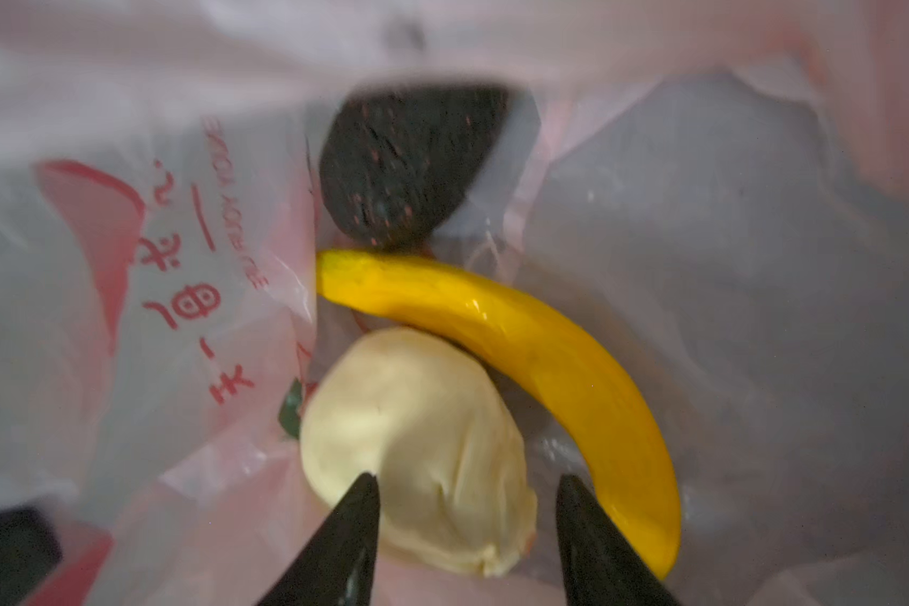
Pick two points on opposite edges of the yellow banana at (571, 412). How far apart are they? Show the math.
True size ≈ 13.7 cm
Endpoints: (384, 255), (679, 502)
Size in the image = sqrt((679 - 384)^2 + (502 - 255)^2) = 385 px
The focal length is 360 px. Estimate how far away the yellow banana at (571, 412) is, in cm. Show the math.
Depth = focal length * true size / size in the image = 360 * 13.7 / 385 = 12.8 cm
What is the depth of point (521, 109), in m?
0.16
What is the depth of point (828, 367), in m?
0.13
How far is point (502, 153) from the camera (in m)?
0.16
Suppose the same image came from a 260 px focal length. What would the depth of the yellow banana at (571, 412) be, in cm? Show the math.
Depth = focal length * true size / size in the image = 260 * 13.7 / 385 = 9.3 cm
